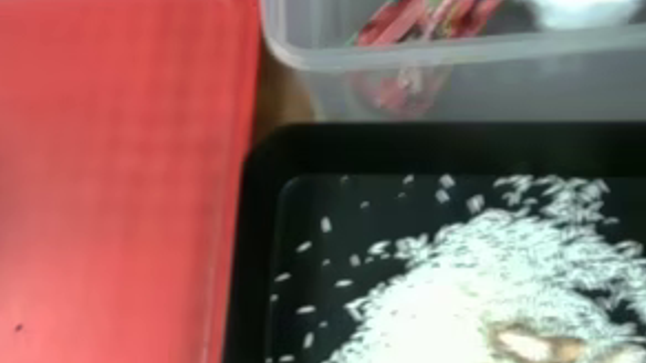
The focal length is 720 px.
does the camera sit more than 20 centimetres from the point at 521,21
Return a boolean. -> True
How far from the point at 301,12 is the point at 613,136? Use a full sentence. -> Between the point at 613,136 and the point at 301,12, the distance is 14.3 centimetres.
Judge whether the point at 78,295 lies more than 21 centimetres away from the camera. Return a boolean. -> True
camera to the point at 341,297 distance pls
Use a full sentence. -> From the look of it, the point at 341,297 is 33.7 centimetres from the camera.
